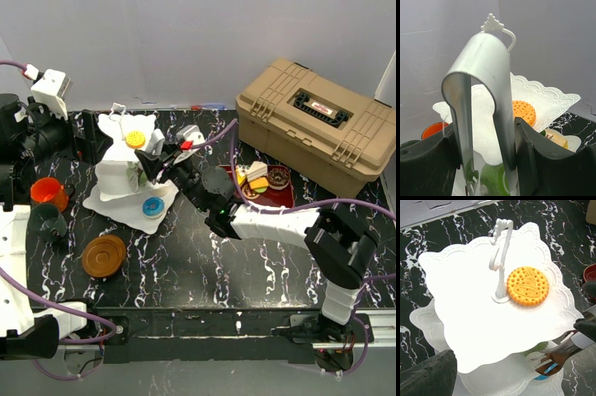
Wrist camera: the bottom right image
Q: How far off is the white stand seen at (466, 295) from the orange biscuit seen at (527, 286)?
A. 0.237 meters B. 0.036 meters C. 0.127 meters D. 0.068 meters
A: D
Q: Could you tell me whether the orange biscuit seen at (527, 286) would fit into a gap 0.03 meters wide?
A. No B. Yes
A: A
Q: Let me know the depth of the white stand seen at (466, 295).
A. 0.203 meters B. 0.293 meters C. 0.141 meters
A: B
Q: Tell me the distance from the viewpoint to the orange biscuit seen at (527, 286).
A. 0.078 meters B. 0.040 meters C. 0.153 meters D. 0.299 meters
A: D
